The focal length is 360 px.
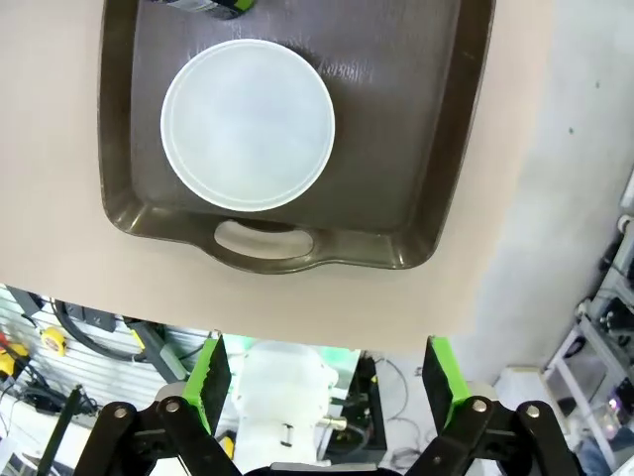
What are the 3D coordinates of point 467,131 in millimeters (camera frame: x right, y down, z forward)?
(106, -84, 240)

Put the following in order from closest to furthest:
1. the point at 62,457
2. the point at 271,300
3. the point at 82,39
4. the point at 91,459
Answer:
the point at 91,459
the point at 82,39
the point at 271,300
the point at 62,457

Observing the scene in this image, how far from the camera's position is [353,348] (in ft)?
1.248

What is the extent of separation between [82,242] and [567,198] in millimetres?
1560

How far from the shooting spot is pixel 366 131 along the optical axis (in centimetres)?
26.6

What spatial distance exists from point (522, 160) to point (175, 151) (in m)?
0.292

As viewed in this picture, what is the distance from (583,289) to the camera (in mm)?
1455

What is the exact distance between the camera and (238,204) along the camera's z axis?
281mm

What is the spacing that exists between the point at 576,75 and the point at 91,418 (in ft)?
6.070

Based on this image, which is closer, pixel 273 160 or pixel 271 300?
pixel 273 160

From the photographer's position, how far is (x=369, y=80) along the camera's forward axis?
0.808 ft

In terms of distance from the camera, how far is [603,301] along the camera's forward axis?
1.362 metres

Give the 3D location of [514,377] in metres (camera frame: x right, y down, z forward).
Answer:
(1.033, 0.702, 1.650)

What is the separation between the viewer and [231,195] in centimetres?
28.3

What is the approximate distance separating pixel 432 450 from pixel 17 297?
2.545ft

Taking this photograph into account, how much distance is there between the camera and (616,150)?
1.107 m

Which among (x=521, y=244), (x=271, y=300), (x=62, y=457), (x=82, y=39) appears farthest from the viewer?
(x=521, y=244)

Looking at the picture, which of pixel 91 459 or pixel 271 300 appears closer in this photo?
pixel 91 459

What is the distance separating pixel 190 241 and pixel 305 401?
306 millimetres

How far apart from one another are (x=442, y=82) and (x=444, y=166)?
6.5 centimetres

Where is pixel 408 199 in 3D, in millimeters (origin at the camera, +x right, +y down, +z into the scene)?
(73, -39, 294)

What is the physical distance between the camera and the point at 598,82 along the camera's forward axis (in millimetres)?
979

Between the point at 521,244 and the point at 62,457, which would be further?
the point at 521,244
